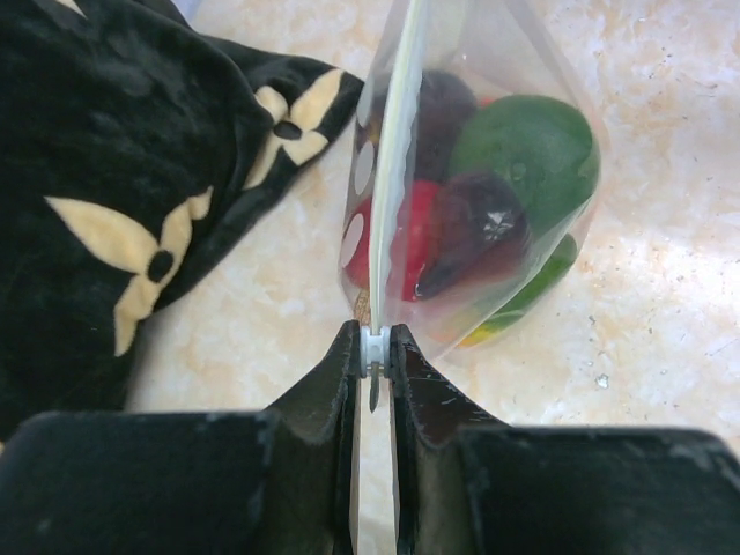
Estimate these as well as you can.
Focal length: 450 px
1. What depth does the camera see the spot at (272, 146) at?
41.4 centimeters
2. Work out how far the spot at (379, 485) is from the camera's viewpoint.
34.6 centimeters
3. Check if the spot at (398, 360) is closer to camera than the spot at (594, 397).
Yes
